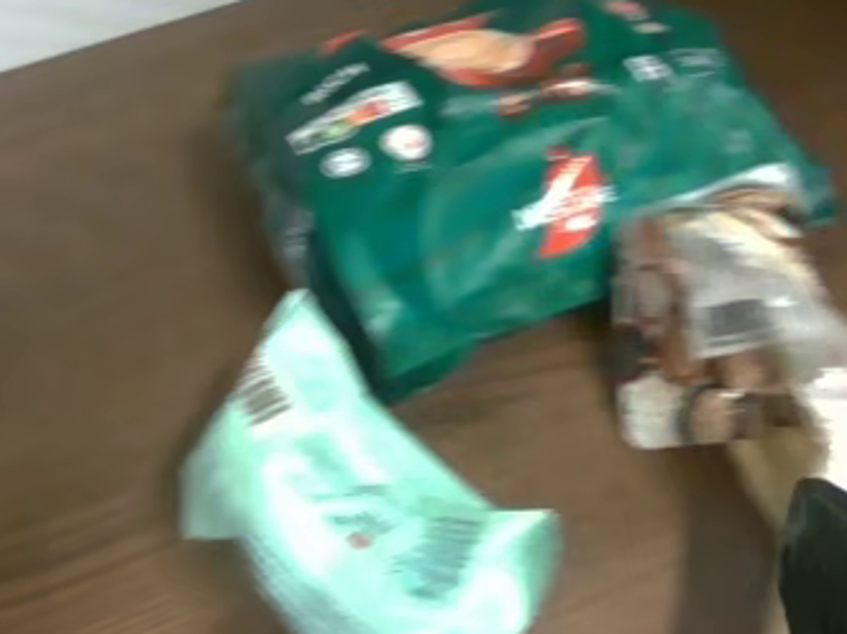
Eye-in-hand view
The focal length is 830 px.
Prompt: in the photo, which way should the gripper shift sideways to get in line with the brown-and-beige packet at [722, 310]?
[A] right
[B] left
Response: A

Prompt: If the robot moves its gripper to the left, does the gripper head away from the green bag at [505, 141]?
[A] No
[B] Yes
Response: B

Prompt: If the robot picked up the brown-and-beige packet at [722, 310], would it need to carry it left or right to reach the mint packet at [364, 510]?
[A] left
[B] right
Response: A

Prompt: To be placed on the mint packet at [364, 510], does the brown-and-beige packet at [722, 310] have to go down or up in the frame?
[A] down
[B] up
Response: A

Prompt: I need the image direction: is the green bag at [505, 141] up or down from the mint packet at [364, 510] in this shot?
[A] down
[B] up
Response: B

